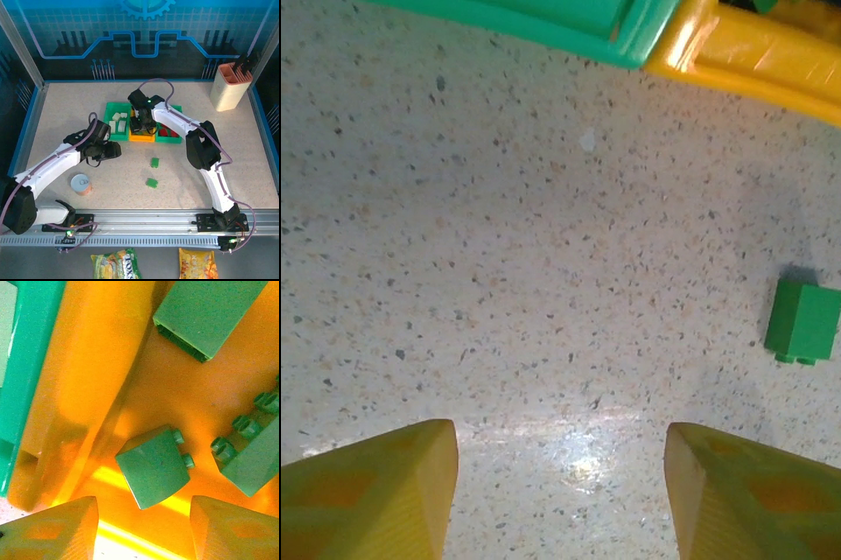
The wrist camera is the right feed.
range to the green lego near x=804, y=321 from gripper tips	0.188 m.
